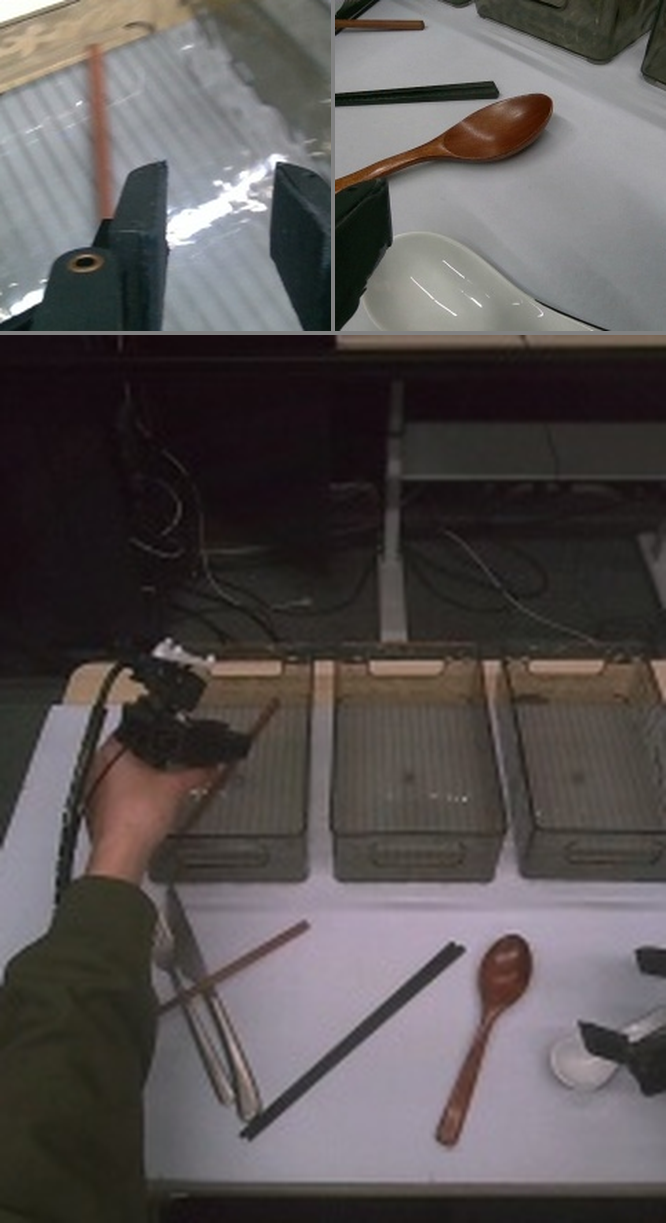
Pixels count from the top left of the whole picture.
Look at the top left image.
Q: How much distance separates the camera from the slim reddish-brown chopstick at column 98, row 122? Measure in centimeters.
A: About 21.9 cm from the camera.
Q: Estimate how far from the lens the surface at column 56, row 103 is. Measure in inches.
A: The depth is 8.9 in.
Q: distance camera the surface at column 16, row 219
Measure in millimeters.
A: 194 mm from the camera.
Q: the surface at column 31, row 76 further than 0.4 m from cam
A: no
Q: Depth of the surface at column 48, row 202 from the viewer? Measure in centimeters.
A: 19.9 cm from the camera.
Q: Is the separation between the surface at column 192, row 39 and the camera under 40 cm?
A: yes
